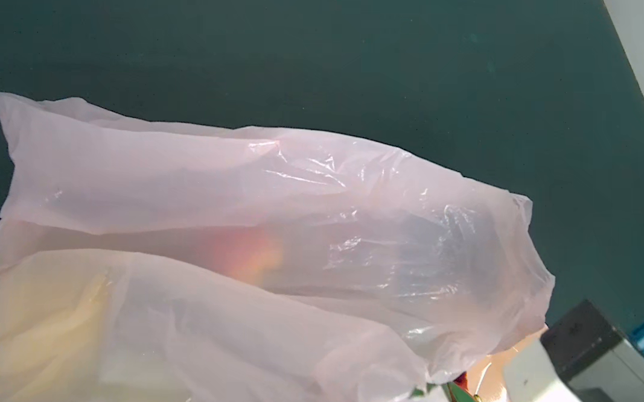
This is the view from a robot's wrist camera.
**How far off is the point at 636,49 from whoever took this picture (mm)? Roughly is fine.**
633 mm.

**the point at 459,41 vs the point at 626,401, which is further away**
The point at 459,41.

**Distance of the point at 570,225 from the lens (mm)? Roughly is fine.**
472 mm.

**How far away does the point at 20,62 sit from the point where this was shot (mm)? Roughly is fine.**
343 mm.

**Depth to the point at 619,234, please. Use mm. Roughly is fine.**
492 mm.

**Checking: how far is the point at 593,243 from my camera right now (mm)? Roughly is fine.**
474 mm.

